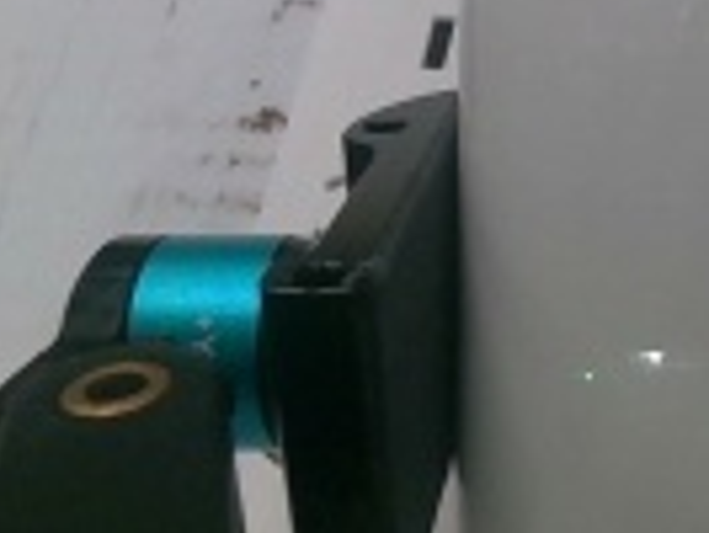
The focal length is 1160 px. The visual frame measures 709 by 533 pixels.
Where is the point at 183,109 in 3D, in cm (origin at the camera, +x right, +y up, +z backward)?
(-4.0, 3.9, -30.2)

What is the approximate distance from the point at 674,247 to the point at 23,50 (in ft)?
0.91

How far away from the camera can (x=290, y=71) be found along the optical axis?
29.5cm

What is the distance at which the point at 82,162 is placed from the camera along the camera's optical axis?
1.002 feet

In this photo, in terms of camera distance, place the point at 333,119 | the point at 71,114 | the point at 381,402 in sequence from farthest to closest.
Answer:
the point at 71,114 > the point at 333,119 > the point at 381,402

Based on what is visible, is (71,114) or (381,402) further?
(71,114)

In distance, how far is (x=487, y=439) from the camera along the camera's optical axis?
0.08 meters

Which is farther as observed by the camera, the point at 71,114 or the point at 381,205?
the point at 71,114

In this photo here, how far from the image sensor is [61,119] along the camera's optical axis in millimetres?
312

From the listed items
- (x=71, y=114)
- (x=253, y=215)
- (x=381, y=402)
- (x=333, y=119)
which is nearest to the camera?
(x=381, y=402)

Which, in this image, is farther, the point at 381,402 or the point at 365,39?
the point at 365,39

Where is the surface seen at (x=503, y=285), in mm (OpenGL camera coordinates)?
(10, -1, -77)

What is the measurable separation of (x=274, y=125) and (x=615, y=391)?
0.22 m

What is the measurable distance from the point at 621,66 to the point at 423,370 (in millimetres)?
23

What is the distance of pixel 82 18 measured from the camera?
0.32m

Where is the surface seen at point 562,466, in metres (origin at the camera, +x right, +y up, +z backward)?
(0.013, -0.013, -0.075)

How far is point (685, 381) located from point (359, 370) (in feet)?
0.07

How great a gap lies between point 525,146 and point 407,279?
0.49 inches

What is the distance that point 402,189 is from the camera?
0.245ft

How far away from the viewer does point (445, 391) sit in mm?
80

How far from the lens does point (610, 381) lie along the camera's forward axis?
2.92 inches

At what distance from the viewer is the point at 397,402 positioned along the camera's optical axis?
69 mm
